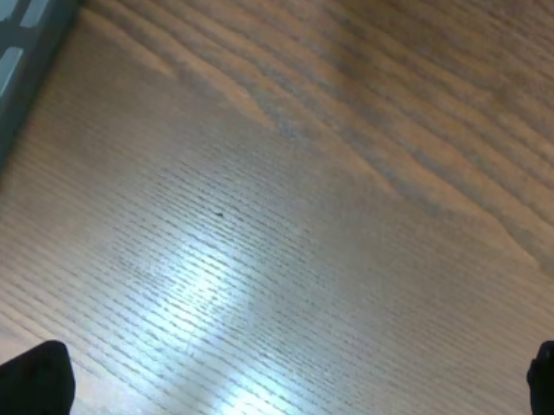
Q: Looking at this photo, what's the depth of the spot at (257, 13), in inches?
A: 9.7
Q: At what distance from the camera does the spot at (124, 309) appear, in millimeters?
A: 284
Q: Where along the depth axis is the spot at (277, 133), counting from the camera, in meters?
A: 0.256
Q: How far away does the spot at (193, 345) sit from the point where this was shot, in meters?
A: 0.283
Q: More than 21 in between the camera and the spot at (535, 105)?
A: No
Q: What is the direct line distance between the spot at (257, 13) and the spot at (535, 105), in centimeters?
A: 15.2
